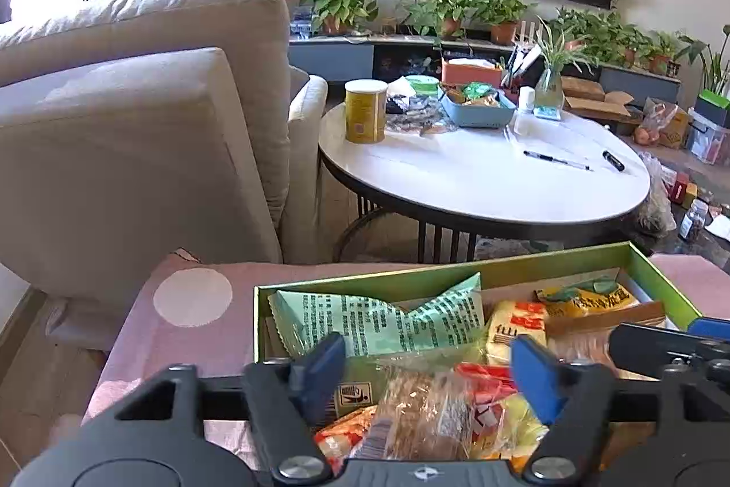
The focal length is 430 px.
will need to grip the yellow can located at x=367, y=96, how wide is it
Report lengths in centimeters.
About 8.1cm, judging by the image.
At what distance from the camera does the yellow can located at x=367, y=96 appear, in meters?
It's about 0.807m away.
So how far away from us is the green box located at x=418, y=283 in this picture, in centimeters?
The depth is 25.9cm.
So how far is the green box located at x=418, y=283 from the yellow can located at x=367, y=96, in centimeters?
About 63.9cm, straight-line.
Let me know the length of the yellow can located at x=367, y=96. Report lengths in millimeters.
around 132mm
